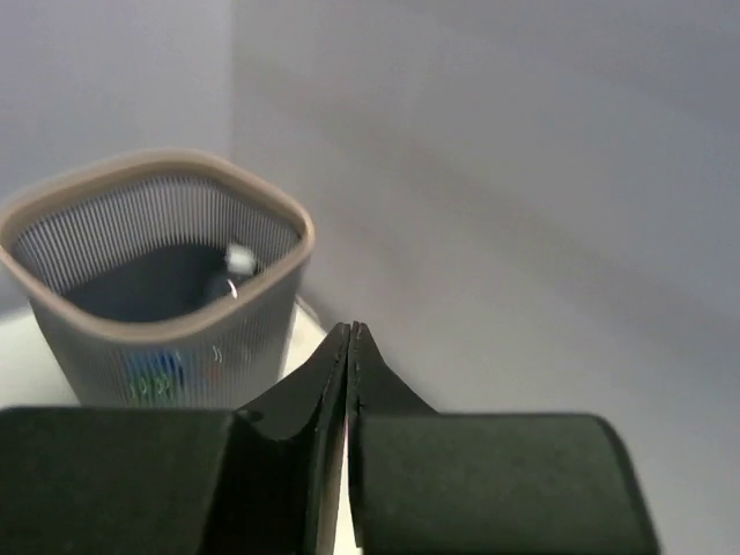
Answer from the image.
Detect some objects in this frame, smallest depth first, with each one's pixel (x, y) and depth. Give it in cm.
1. gray mesh basket: [104, 256], 52.8 cm
2. white plastic object: [239, 259], 55.3 cm
3. black object: [167, 282], 61.2 cm

